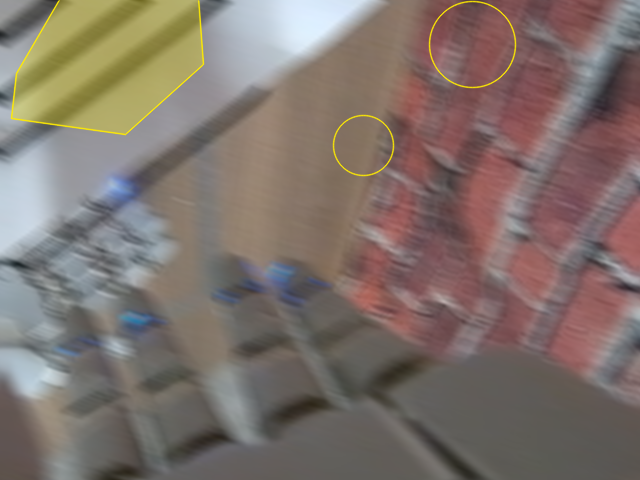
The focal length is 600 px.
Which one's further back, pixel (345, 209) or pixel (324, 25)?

pixel (345, 209)

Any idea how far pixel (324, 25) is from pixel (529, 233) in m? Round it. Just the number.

0.47

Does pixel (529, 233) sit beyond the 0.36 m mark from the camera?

Yep

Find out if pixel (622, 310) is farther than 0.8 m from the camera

Nope

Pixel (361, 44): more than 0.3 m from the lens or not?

Yep

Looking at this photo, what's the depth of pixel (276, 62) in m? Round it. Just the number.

0.23

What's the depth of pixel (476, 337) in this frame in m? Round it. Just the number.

0.81

